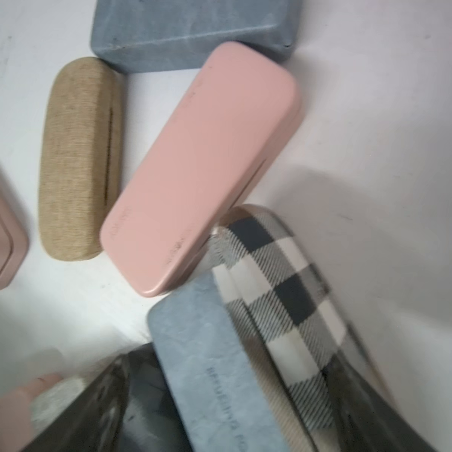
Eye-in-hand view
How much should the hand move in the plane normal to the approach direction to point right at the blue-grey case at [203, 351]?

0.9 centimetres left, 2.1 centimetres down.

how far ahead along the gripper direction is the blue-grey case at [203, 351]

2.4 centimetres.

